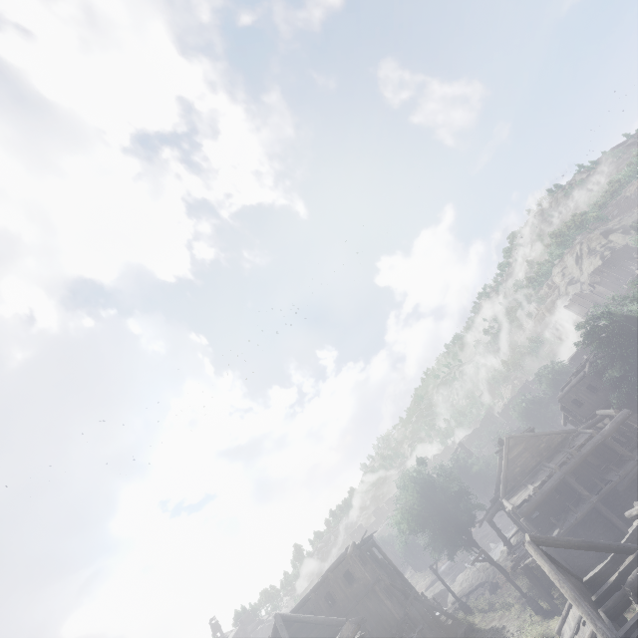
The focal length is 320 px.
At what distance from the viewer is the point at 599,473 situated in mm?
24922

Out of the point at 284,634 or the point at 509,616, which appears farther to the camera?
the point at 509,616

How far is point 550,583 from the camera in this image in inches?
973

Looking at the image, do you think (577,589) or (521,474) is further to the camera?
(521,474)

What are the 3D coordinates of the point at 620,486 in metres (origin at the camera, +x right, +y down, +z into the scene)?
(21.23, 11.82, 22.45)

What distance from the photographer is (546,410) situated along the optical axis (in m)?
70.8

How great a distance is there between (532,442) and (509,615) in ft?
43.7

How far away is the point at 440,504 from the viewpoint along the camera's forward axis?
35750 mm

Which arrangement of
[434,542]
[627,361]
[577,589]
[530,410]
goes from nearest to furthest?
1. [577,589]
2. [627,361]
3. [434,542]
4. [530,410]

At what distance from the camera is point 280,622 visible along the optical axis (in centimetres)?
2202

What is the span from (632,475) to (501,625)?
14.9 meters

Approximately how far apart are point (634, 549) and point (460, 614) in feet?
80.8

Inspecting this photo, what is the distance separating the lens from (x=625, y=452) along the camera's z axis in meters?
23.2

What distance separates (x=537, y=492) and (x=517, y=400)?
55607mm

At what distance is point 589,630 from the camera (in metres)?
12.8

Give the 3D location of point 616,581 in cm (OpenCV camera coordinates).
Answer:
(1315, 1161, 1409)

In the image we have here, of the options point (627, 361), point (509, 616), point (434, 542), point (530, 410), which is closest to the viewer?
point (509, 616)

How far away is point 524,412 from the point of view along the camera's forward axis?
69.5 metres

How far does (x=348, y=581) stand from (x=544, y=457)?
63.6 ft

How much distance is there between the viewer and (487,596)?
3145 centimetres

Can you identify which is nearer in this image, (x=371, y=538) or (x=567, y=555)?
(x=567, y=555)

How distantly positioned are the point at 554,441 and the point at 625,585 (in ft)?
52.3

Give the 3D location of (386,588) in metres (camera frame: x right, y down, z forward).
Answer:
(5.55, 22.23, 26.30)
